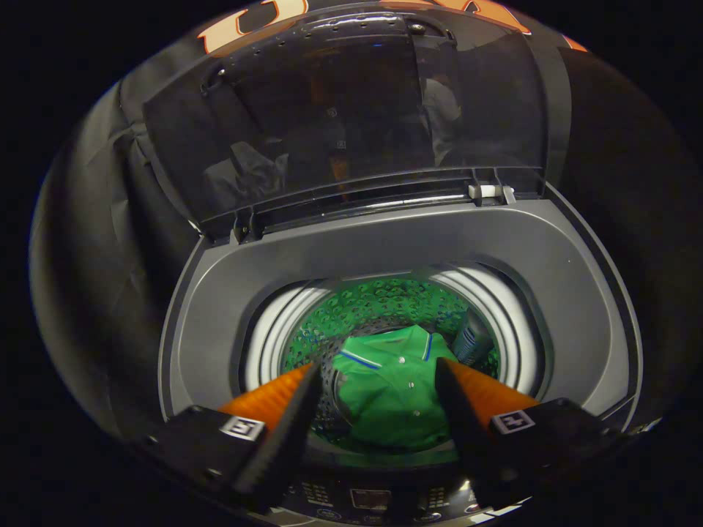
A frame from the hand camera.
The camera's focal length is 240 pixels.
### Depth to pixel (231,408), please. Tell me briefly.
Maybe 78 millimetres.

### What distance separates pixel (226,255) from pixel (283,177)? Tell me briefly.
approx 108 millimetres

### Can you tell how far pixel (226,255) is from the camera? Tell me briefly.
Somewhere near 230 millimetres.

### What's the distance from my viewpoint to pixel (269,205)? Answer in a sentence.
I'd estimate 245 millimetres.

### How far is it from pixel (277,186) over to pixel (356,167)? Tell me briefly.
About 83 millimetres, straight-line.

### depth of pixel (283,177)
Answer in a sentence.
I'd estimate 221 millimetres.

